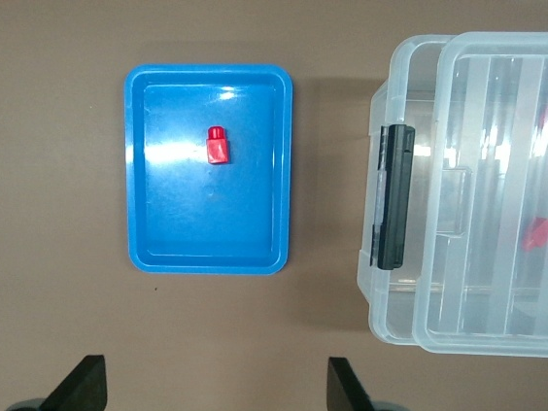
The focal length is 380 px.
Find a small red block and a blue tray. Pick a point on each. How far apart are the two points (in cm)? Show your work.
Small red block: pixel (216, 147), depth: about 59.3 cm
Blue tray: pixel (208, 223), depth: about 64.6 cm
Gap across the image: about 12.0 cm
Depth gap = 64.6 - 59.3 = 5.3 cm
Straight-line distance = sqrt(gap across the image^2 + depth gap^2) = sqrt(12.0^2 + 5.3^2) = 13.1 cm
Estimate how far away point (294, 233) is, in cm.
64.5
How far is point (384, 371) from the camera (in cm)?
67.8
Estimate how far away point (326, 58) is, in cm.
60.2
